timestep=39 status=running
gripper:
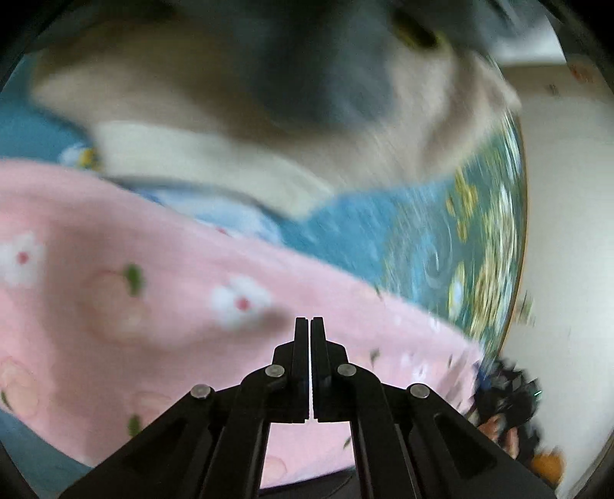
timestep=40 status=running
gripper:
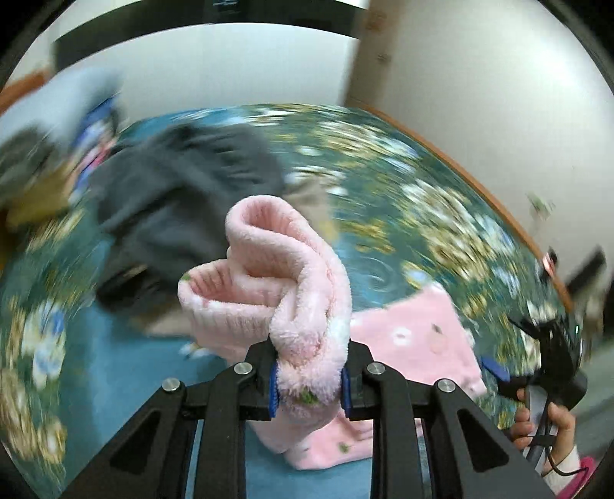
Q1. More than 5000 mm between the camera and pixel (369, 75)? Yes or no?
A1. No.

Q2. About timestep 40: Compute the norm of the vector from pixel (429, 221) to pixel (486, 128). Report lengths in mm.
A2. ~1793 mm.

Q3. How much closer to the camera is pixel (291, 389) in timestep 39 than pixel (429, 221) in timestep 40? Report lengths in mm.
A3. 558 mm.

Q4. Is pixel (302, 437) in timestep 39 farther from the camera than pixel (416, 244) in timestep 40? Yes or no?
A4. No.

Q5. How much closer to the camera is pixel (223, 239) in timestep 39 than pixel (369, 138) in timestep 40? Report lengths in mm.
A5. 819 mm.

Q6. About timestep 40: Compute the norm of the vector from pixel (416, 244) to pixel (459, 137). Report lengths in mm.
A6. ~1995 mm.

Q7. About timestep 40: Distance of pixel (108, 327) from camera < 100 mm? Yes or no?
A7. No.

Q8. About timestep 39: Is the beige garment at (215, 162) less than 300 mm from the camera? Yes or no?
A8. Yes.

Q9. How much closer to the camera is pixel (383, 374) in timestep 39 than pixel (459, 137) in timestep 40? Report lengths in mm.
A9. 1450 mm.

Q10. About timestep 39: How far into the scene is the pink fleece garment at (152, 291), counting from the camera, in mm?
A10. ~119 mm.

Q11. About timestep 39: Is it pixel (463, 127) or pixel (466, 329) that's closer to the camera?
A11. Pixel (463, 127).

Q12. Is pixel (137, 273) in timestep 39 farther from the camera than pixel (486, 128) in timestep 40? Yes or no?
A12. No.

